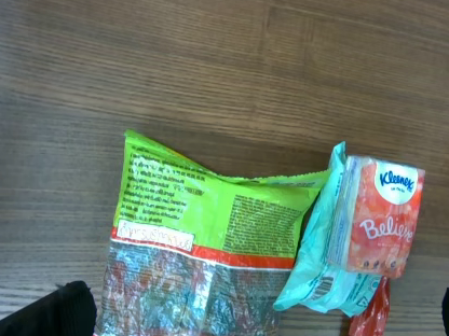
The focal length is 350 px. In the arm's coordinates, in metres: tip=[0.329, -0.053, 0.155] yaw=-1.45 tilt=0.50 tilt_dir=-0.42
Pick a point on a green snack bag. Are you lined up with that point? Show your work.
Green snack bag: pixel (206, 228)
Where the gripper would land: (213, 220)
Error right in the image ≈ -0.004 m
Error up in the image ≈ -0.006 m
Image right, in the arm's axes = (cos(yaw), sin(yaw)) = (cos(-1.45), sin(-1.45)) = (0.121, -0.993)
Image up, in the arm's axes = (-sin(yaw), cos(yaw)) = (0.993, 0.121)
Move = error right · image right + error up · image up = -0.004 · (0.121, -0.993) + (-0.006) · (0.993, 0.121) = (-0.006, 0.003) m
Target = tip + move = (0.329, -0.053) + (-0.006, 0.003) = (0.323, -0.050) m
Distance to move = √((-0.006)² + 0.003²) = 0.007 m
Lined up (within 0.02 m)? 0.007 < 0.02, so yes
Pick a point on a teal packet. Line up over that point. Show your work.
Teal packet: pixel (324, 288)
Where the gripper would land: (213, 220)
Error right in the image ≈ 0.078 m
Error up in the image ≈ -0.050 m
Image right, in the arm's axes = (cos(yaw), sin(yaw)) = (cos(-1.45), sin(-1.45)) = (0.121, -0.993)
Image up, in the arm's axes = (-sin(yaw), cos(yaw)) = (0.993, 0.121)
Move = error right · image right + error up · image up = 0.078 · (0.121, -0.993) + (-0.050) · (0.993, 0.121) = (-0.040, -0.084) m
Target = tip + move = (0.329, -0.053) + (-0.040, -0.084) = (0.289, -0.137) m
Distance to move = √((-0.040)² + (-0.084)²) = 0.093 m
Lined up before the move (within 0.02 m)? 0.093 ≥ 0.02, so no
